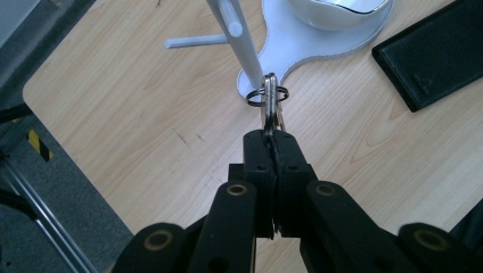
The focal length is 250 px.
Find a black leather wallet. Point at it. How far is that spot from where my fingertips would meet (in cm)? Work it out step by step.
Where the fingertips would meet: at (262, 153), depth ≈ 11.4 cm
Black leather wallet: at (428, 58), depth ≈ 28.8 cm
Forward = object depth - fingertip depth = 28.8 - 11.4 = 17.4 cm
Right of the fingertips ≈ 21.0 cm
Down from the fingertips ≈ -10.0 cm
Total distance = √(forward² + right² + down²) = √(17.4² + 21.0² + (-10.0)²) = 29.0 cm
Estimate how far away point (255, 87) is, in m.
0.318
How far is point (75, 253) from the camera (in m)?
1.050
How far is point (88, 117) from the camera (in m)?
0.389
